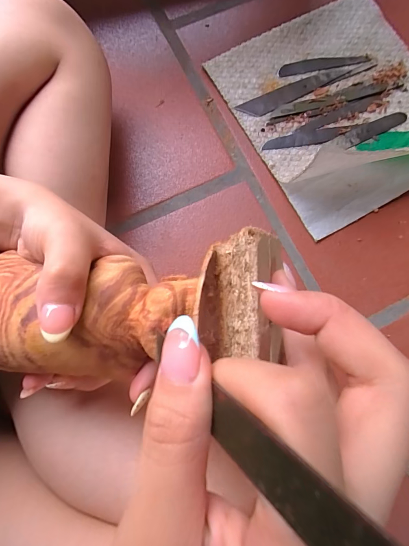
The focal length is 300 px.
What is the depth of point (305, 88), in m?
0.436
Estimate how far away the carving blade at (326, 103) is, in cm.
43.2
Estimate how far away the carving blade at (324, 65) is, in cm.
44.7
